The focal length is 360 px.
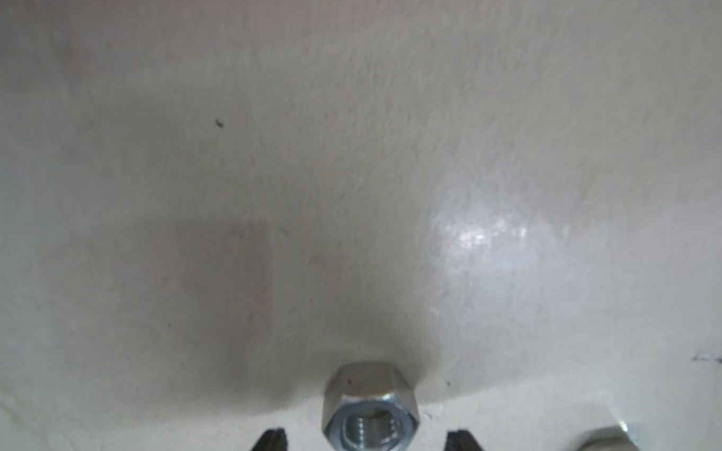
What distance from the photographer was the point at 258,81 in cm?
7.0

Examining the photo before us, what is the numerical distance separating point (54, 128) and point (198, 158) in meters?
0.027

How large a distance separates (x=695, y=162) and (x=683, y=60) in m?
0.022

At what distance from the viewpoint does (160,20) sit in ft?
0.219

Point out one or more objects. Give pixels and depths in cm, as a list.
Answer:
- nut (371, 421): 9.7 cm

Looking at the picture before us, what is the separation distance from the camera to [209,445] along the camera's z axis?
0.341 feet

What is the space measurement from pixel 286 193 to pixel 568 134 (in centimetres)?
6.1

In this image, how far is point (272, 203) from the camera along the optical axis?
0.258 feet

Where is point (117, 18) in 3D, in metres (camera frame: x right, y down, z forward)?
(-0.043, -0.034, 0.067)

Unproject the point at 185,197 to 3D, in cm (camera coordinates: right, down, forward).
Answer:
(-3.7, -0.5, 7.8)

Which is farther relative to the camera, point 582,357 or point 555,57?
point 582,357

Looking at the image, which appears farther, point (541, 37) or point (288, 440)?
point (288, 440)

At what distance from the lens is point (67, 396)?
0.096 metres

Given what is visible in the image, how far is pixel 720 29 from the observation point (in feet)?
0.225

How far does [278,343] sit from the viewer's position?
0.092 metres

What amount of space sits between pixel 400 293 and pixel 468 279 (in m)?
0.017

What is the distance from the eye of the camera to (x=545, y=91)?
72 mm
